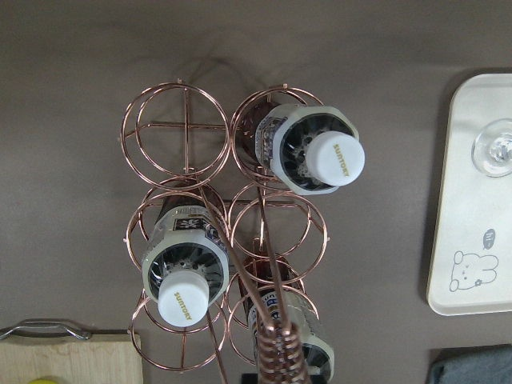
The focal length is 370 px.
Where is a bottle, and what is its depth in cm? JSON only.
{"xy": [190, 260], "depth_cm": 26.1}
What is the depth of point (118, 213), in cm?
42.9
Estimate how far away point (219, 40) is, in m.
0.382
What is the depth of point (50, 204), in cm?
42.0
